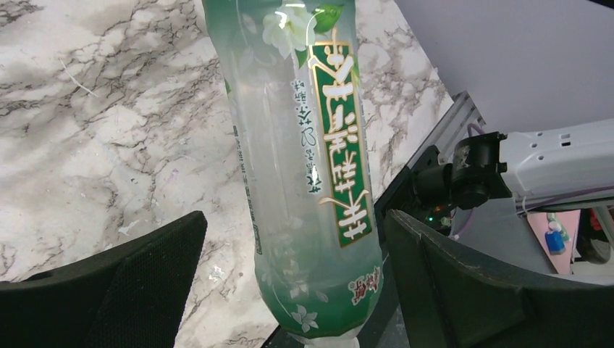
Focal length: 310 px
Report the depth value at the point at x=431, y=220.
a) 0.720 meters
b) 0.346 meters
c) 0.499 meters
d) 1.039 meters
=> c
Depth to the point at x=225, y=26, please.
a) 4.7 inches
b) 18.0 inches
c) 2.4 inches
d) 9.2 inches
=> a
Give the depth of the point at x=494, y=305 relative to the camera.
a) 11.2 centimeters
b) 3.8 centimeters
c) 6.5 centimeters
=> c
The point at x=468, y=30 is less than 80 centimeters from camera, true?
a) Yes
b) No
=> a
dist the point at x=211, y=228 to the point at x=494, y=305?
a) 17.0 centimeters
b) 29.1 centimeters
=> b
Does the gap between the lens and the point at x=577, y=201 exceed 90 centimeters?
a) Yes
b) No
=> b
